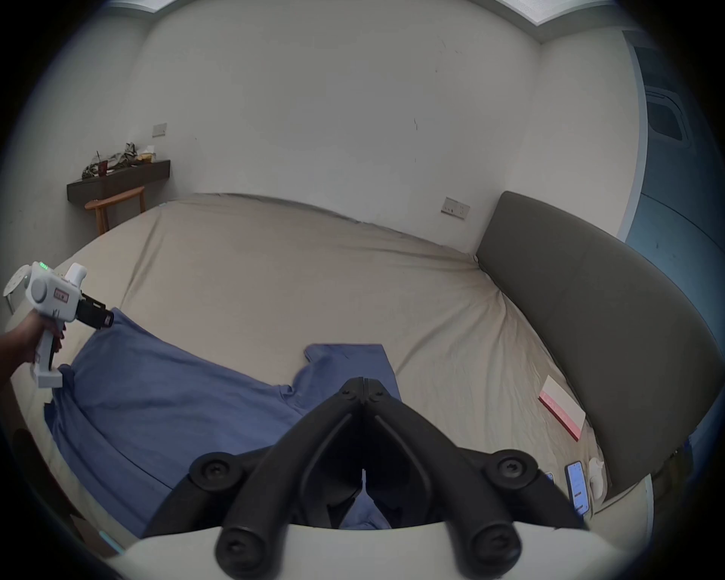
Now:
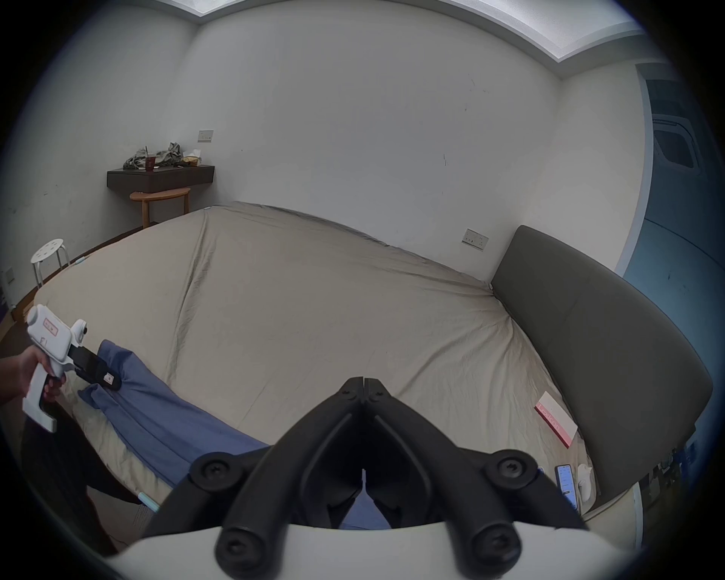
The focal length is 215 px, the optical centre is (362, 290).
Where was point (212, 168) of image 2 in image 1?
[167, 162]
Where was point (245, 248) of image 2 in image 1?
[193, 241]
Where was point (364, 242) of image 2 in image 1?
[332, 220]
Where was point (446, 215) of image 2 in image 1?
[421, 184]
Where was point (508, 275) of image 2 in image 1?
[494, 245]
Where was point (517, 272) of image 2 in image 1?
[504, 241]
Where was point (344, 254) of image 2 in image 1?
[306, 235]
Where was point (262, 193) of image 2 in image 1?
[220, 181]
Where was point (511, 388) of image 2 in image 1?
[510, 378]
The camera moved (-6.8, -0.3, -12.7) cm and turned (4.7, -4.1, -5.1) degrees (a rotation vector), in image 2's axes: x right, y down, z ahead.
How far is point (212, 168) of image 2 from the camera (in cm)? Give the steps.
Match in image 1: (167, 162)
Lens distortion: too large to triangulate
Estimated depth ≈ 122.9 cm
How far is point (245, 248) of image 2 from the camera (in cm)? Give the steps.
Match in image 1: (193, 241)
Lens distortion: too large to triangulate
Estimated depth ≈ 78.5 cm
